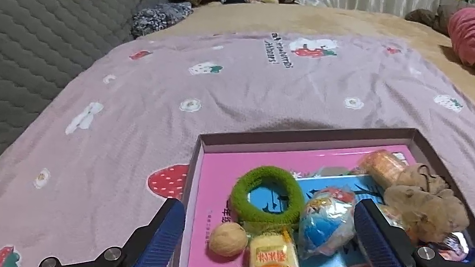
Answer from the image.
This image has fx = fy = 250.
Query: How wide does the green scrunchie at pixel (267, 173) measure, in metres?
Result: Approximately 0.074 metres.
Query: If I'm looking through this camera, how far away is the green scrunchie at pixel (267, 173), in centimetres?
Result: Estimated at 27.5 centimetres.
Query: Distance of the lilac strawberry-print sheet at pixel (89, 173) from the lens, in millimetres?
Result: Close to 272 millimetres.
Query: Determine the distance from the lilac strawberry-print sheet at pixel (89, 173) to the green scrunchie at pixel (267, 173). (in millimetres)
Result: The distance is about 243 millimetres.
